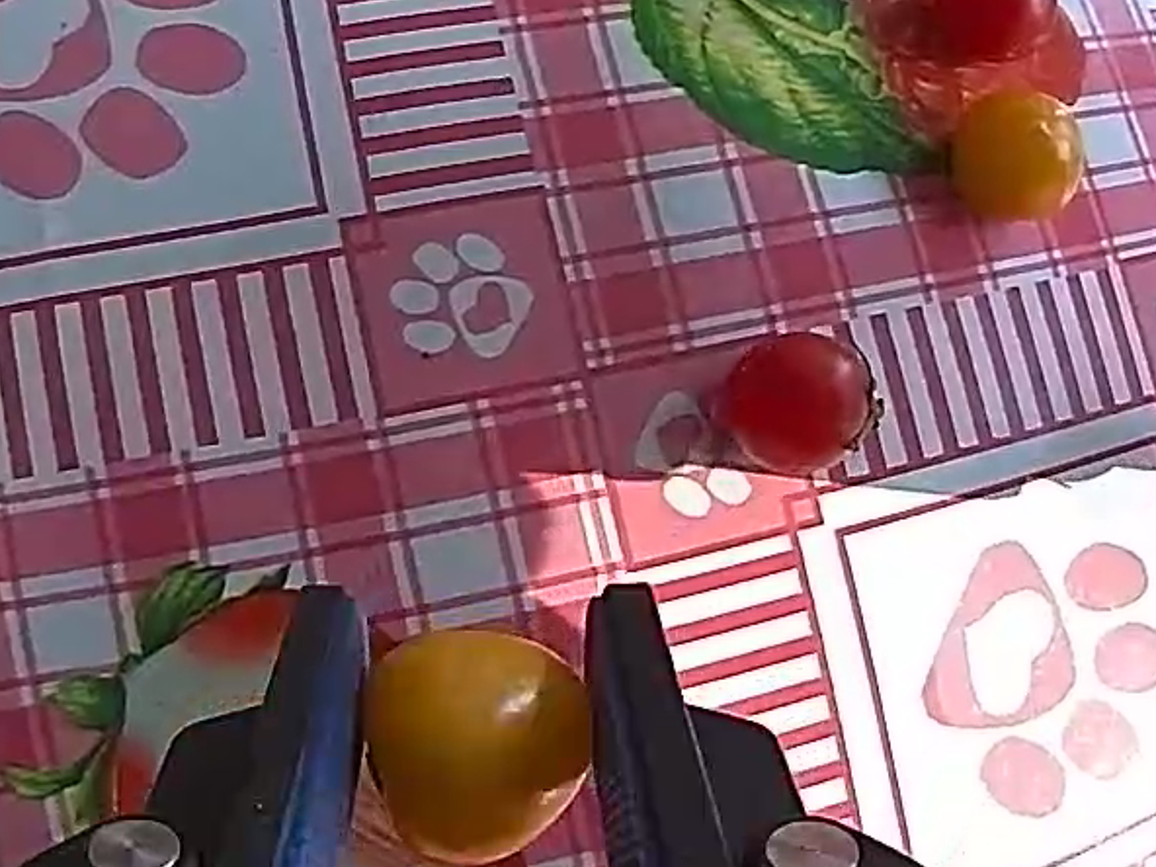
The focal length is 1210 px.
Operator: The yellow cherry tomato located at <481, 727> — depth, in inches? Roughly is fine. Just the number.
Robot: 4
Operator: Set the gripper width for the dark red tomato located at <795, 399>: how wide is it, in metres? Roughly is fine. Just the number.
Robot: 0.02
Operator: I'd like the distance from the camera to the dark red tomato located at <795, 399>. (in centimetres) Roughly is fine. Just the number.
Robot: 16
